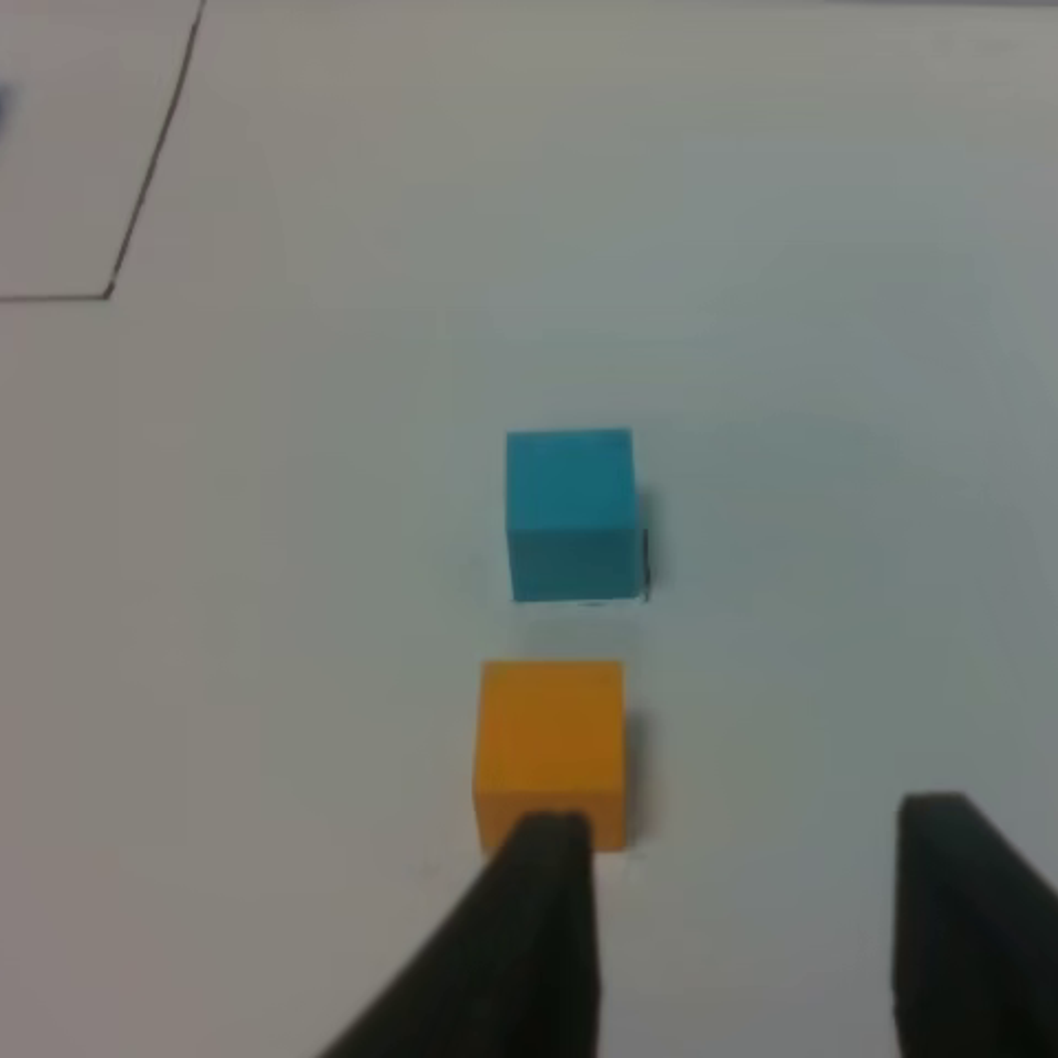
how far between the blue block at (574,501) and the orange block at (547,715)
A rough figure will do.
Just about 0.07 m.
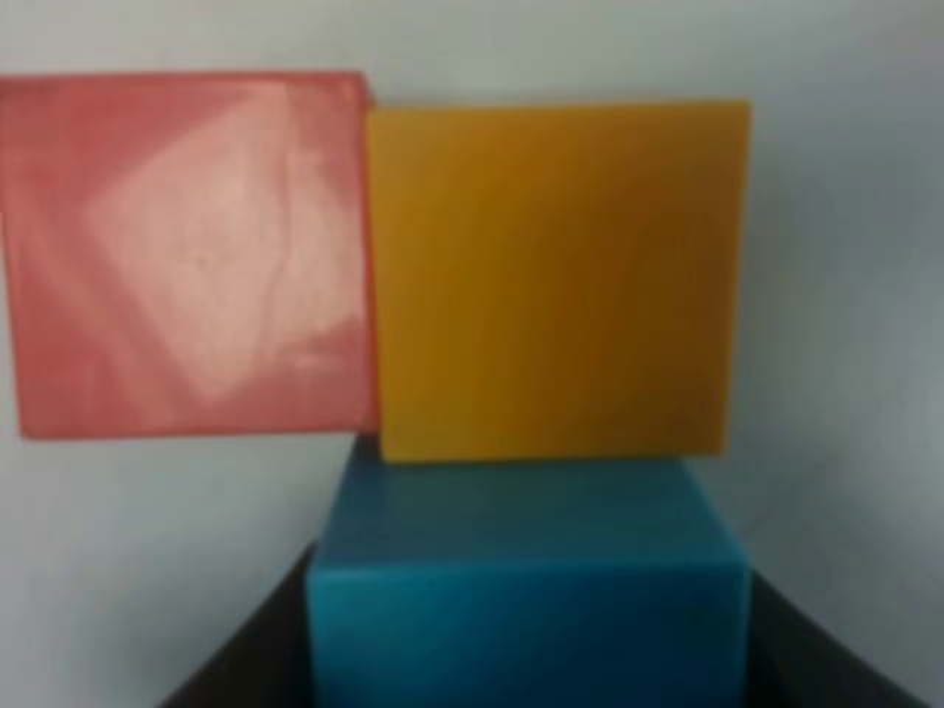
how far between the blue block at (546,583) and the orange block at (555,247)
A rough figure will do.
Just about 0.04 m.
